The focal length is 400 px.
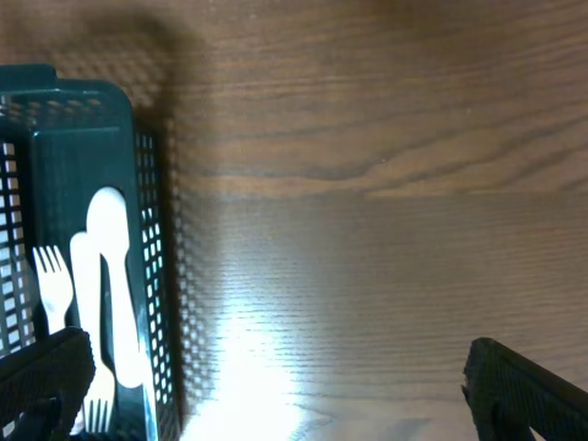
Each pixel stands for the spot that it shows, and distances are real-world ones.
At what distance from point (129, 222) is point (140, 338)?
7.0 centimetres

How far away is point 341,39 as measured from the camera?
0.287 metres

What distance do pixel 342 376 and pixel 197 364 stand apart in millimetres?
117

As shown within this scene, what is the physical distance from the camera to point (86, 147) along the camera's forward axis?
293 millimetres

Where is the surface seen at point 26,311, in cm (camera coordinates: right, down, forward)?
(-20.3, 6.9, 29.0)

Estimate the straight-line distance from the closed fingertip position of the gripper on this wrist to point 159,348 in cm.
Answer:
20.5

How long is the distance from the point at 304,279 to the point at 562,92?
9.10 inches

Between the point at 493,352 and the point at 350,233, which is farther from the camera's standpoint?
the point at 350,233

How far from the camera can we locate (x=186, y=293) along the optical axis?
0.313 metres

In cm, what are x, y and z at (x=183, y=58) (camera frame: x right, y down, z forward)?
(-8.2, -12.0, 28.9)

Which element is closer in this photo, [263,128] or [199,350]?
[263,128]

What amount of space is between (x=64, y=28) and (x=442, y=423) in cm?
42.5

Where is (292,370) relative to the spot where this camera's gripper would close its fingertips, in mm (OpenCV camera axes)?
(3, 86, 226)

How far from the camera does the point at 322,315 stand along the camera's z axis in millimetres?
314

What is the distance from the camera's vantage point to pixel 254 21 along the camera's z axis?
0.936 ft

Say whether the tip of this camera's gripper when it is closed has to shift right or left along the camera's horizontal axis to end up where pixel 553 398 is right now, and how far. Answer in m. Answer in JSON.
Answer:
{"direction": "right", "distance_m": 0.047}

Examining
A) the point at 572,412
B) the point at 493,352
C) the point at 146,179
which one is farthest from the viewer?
the point at 146,179

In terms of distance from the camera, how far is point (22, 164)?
0.938ft

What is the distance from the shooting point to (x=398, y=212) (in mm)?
303

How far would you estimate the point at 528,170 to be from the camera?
298 millimetres

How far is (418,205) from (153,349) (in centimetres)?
21.3

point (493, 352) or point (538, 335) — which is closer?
point (493, 352)

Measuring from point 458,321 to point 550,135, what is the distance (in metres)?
0.153

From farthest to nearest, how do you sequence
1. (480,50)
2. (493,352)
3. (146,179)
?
1. (480,50)
2. (146,179)
3. (493,352)

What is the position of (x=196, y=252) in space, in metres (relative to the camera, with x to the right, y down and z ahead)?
(-0.076, 0.025, 0.308)

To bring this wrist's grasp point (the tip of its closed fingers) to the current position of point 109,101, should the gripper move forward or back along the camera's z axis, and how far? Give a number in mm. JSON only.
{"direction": "forward", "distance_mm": 119}

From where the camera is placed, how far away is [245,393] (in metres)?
0.323
